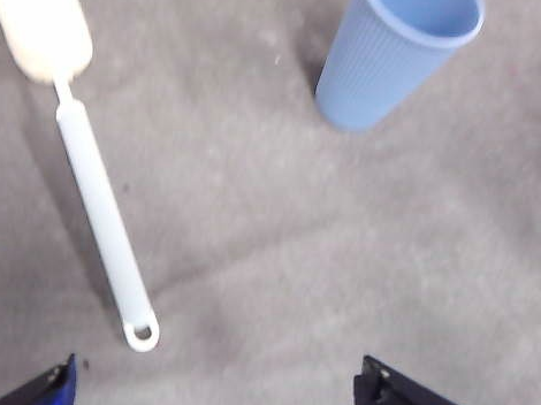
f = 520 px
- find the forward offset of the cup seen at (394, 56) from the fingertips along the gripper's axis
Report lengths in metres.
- Close to 0.243 m.
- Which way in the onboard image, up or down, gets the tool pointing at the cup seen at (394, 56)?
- Up in the wrist-cam view.
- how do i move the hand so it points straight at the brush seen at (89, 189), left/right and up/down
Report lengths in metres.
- Move the gripper 0.080 m left and 0.005 m up.
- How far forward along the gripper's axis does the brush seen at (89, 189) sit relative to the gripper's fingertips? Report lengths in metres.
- Looks like 0.205 m.
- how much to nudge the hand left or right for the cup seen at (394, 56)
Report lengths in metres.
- 0.111 m right.
